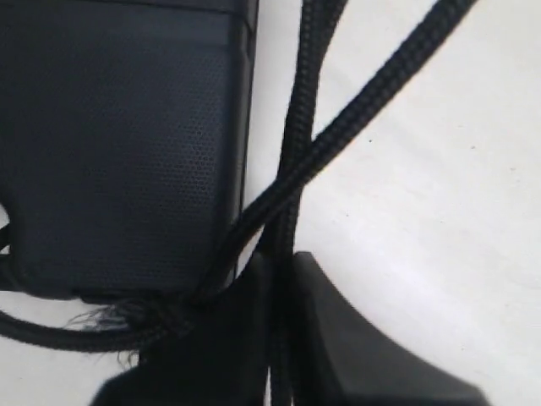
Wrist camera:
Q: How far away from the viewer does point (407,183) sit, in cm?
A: ~23.3 cm
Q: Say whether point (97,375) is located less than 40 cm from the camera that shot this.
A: yep
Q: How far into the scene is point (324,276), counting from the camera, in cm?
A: ~10.1 cm
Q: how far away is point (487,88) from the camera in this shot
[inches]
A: ~9.4 in
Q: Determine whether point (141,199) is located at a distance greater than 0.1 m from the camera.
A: yep
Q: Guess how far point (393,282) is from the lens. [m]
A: ~0.231 m
